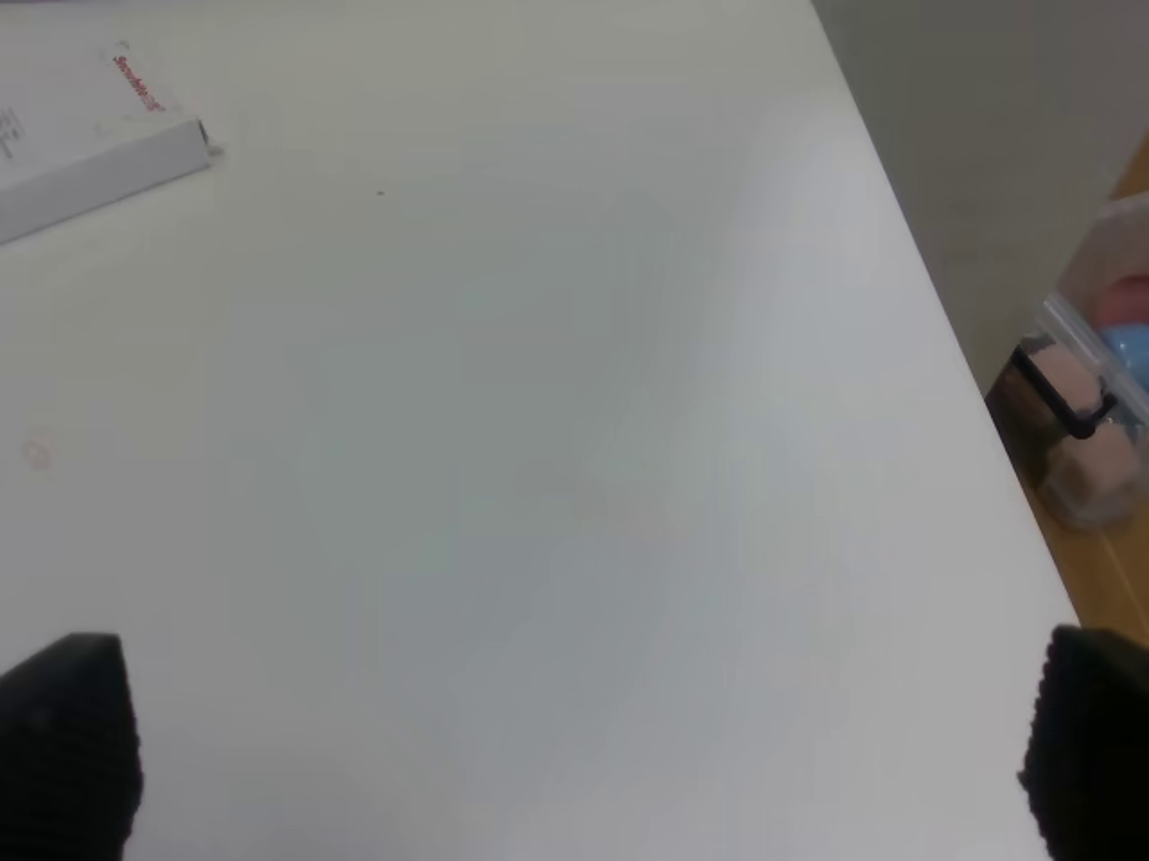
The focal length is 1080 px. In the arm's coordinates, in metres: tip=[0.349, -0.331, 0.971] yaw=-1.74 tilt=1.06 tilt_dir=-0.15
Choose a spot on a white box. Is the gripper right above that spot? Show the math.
White box: at (70, 137)
Spot straight below the gripper: below the picture
Error right in the picture ~ -0.208 m
Error up in the picture ~ 0.315 m
Picture right, in the arm's axes = (cos(yaw), sin(yaw)) = (cos(-1.74), sin(-1.74)) = (-0.168, -0.986)
Picture up, in the arm's axes = (-sin(yaw), cos(yaw)) = (0.986, -0.168)
Move = error right * picture right + error up * picture up = -0.208 * (-0.168, -0.986) + 0.315 * (0.986, -0.168) = (0.346, 0.152) m
Target = tip + move = (0.349, -0.331) + (0.346, 0.152) = (0.695, -0.179) m
Distance to move = sqrt(0.346**2 + 0.152**2) = 0.378 m
Lined up (within 0.02 m)? 0.378 >= 0.02, so no
